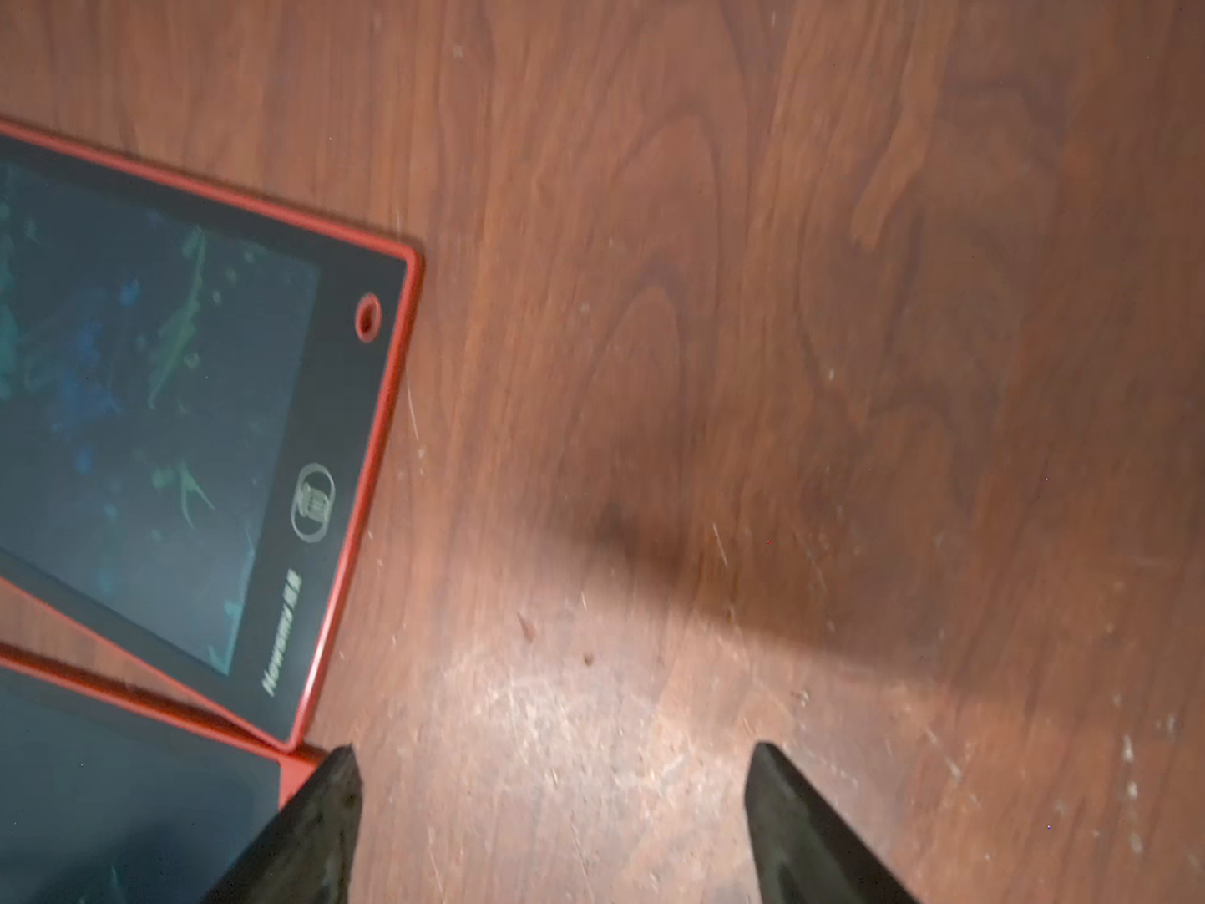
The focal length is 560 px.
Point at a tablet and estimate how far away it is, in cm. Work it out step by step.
Pixel: (129, 348)
Edge pixels: (41, 600), (169, 171)
Size in the image = sqrt((169 - 41)**2 + (600 - 171)**2) = 448 px
Real size ~ 14.1 cm
Depth = focal length * real size / size in the image = 560 * 14.1 / 448 = 17.6 cm
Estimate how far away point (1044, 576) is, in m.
0.119
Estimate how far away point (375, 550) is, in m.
0.160
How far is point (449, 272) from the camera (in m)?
0.148
